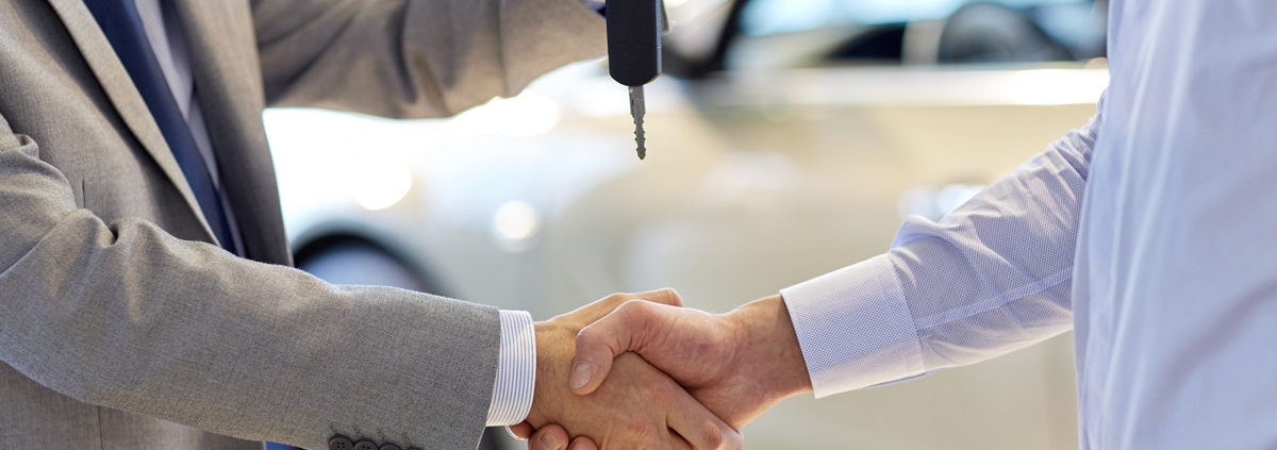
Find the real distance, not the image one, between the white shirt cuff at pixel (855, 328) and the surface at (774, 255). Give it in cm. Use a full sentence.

The white shirt cuff at pixel (855, 328) and the surface at (774, 255) sit about 27.0 cm from each other.

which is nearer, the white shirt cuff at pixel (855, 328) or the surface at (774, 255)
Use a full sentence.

In the depth comparison of the white shirt cuff at pixel (855, 328) and the surface at (774, 255), the closer one is the white shirt cuff at pixel (855, 328).

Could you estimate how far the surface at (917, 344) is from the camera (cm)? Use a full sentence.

The depth of the surface at (917, 344) is 93.6 cm.

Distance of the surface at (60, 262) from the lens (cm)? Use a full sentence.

The camera is separated from the surface at (60, 262) by 76.5 cm.

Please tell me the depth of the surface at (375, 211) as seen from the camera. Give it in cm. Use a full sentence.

The camera is separated from the surface at (375, 211) by 129.1 cm.

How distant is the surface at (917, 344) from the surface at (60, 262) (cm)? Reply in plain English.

Straight-line distance, the surface at (60, 262) to the surface at (917, 344): 50.0 cm.

